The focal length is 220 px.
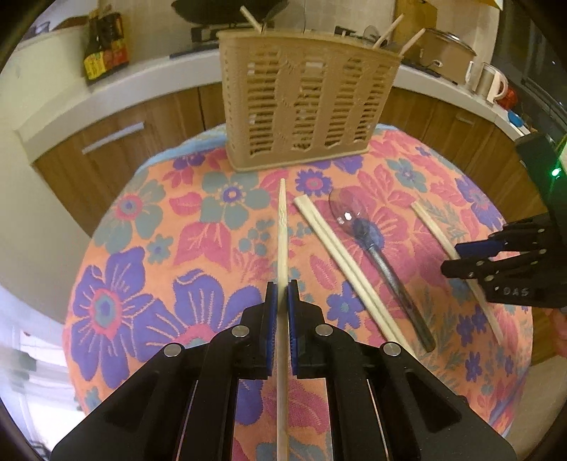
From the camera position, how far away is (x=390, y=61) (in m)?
0.15

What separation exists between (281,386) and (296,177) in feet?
0.64

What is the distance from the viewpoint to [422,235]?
7.70 inches

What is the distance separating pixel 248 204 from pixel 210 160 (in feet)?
0.29

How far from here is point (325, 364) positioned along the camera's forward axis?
0.212ft

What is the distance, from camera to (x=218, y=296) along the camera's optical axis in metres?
0.15

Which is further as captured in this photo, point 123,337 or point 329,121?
point 329,121

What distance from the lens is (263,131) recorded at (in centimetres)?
19.4

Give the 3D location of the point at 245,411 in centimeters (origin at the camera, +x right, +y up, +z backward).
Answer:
(-2.5, -11.6, -10.7)

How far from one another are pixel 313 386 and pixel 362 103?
10.46 inches

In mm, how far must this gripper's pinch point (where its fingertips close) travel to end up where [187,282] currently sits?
78

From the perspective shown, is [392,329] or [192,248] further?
[192,248]

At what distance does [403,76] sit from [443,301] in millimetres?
451

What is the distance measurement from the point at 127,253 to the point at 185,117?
27.2cm

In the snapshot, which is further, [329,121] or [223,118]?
[223,118]

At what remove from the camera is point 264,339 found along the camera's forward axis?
7.5cm

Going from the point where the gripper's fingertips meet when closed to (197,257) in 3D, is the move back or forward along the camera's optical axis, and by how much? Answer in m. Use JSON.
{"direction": "forward", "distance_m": 0.037}

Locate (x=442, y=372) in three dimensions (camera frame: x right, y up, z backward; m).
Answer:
(0.134, -0.116, -0.119)

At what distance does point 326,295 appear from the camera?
158 millimetres

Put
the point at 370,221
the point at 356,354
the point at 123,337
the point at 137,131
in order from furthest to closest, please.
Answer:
1. the point at 137,131
2. the point at 370,221
3. the point at 123,337
4. the point at 356,354

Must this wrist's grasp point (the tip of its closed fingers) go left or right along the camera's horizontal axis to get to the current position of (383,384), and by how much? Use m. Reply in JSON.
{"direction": "right", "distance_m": 0.033}

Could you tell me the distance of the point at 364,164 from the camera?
253 millimetres

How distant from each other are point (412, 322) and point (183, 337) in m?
0.18

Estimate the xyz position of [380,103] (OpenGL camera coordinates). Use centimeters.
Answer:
(11.5, 15.6, -20.4)

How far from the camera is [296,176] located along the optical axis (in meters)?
0.23

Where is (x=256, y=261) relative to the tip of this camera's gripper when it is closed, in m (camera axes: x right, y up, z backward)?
(-0.021, 0.014, -0.040)

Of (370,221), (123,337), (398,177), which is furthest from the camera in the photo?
(398,177)
